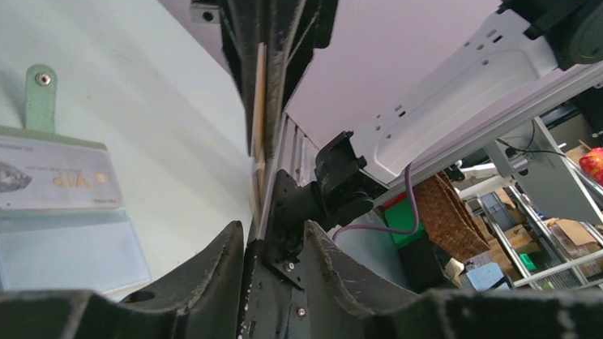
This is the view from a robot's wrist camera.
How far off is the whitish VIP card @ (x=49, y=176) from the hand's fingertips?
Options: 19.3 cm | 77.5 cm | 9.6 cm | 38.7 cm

19.3 cm

